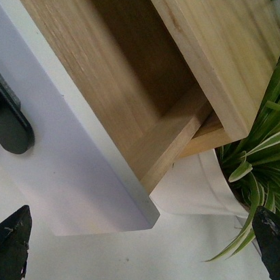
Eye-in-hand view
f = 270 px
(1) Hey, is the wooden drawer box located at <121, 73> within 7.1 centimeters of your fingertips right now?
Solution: No.
